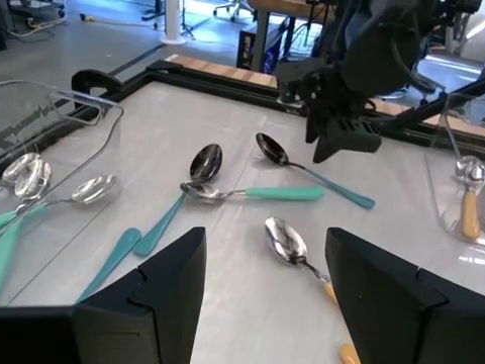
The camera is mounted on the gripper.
the loose black spoon at (x=276, y=153) from gripper fingertips (centimeters) = 39.6
